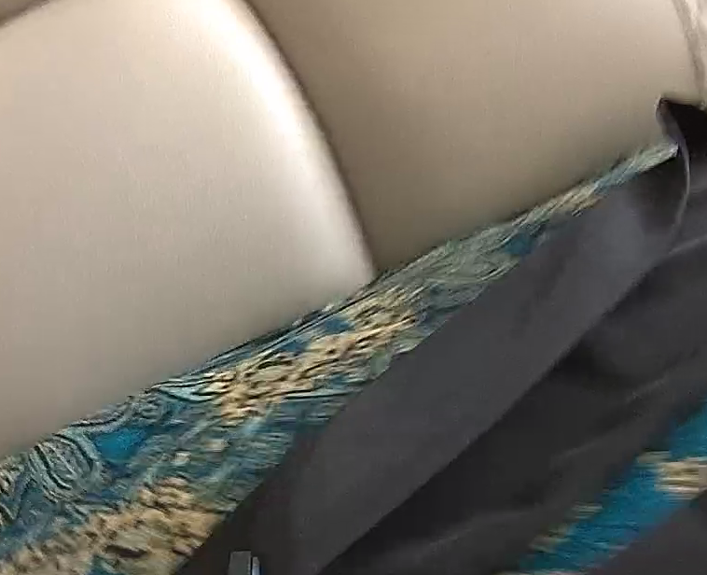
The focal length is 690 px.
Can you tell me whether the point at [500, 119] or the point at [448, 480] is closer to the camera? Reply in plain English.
Looking at the point at [500, 119] and the point at [448, 480], the camera sits closer to the point at [448, 480].

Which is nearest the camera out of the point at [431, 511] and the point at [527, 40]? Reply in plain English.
In the comparison between the point at [431, 511] and the point at [527, 40], the closer to the camera is the point at [431, 511].

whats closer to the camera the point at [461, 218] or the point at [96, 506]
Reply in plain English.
Of the two, the point at [461, 218] and the point at [96, 506], the one nearest the camera is the point at [96, 506].

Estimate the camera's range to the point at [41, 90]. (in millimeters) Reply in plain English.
In this image, the depth of the point at [41, 90] is roughly 371 millimetres.

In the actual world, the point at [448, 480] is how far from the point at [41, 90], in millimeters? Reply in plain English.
A string stretched from the point at [448, 480] to the point at [41, 90] would measure 327 millimetres.

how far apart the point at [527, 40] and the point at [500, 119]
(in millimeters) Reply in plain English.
The distance separating the point at [527, 40] and the point at [500, 119] is roughly 62 millimetres.

